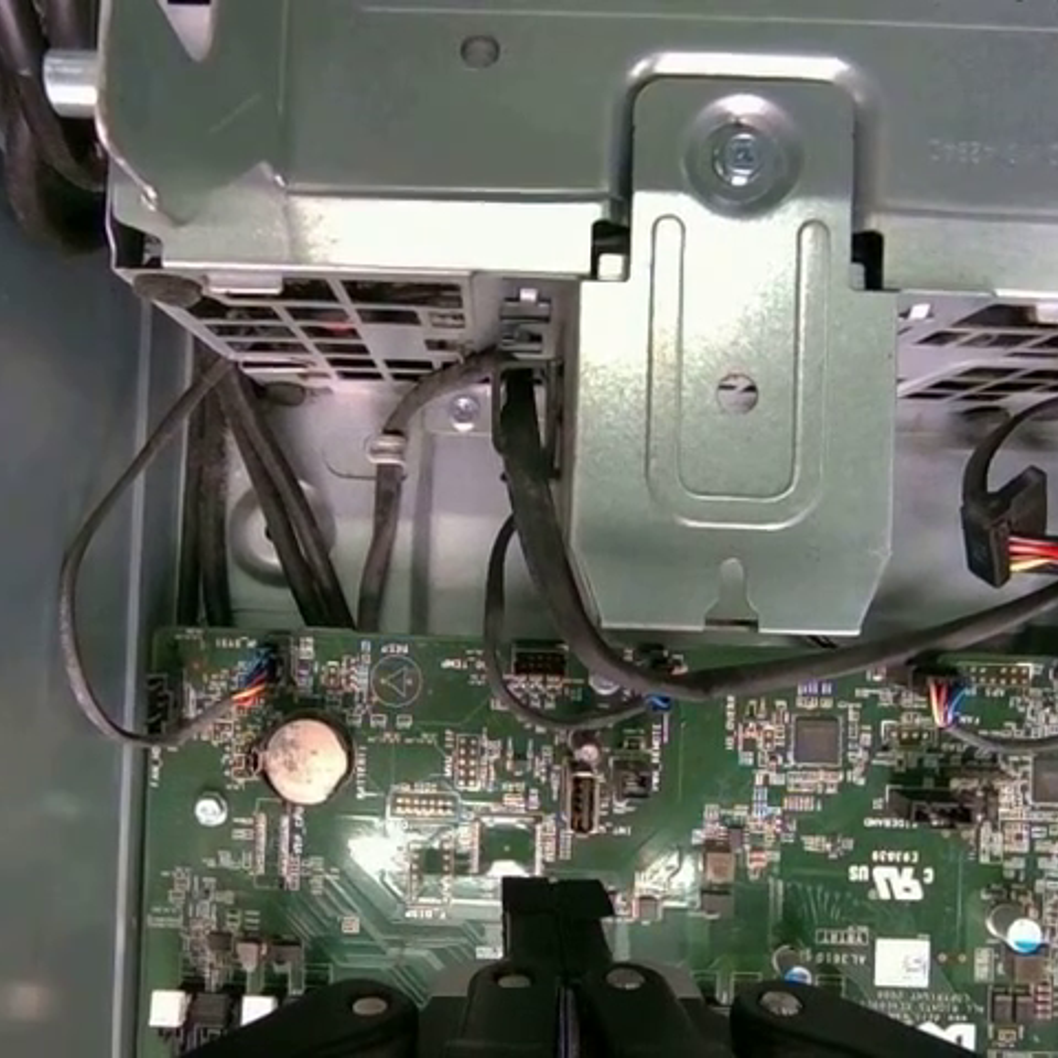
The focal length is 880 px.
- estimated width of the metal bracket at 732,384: 4.7cm
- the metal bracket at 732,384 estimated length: 8.2cm
